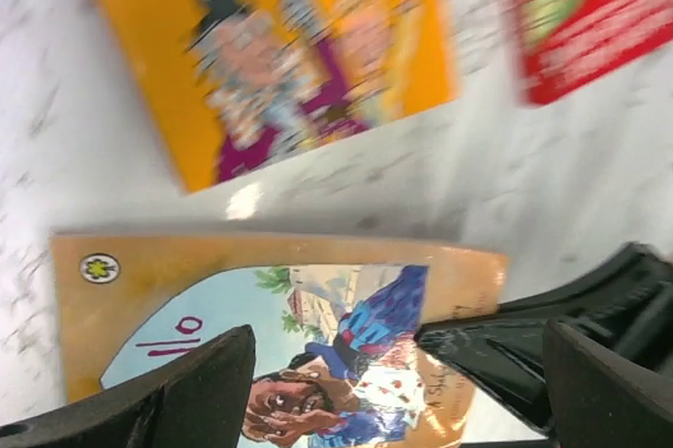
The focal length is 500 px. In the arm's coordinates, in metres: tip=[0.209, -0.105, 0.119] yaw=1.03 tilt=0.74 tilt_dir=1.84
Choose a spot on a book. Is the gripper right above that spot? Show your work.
Book: pixel (347, 393)
Going straight down, the gripper lands at: (283, 251)
Offset right in the picture: about 0.025 m
Offset up in the picture: about -0.083 m
Picture right, in the arm's axes = (cos(yaw), sin(yaw)) = (cos(1.03), sin(1.03)) = (0.515, 0.857)
Picture up, in the arm's axes = (-sin(yaw), cos(yaw)) = (-0.857, 0.515)
Move = offset right * picture right + offset up * picture up = 0.025 * (0.515, 0.857) + (-0.083) * (-0.857, 0.515) = (0.084, -0.021) m
Goal = tip + move = (0.209, -0.105) + (0.084, -0.021) = (0.293, -0.126) m
Distance to move = sqrt(0.084^2 + (-0.021)^2) = 0.087 m
Lined up (within 0.02 m)? 0.087 >= 0.02, so no
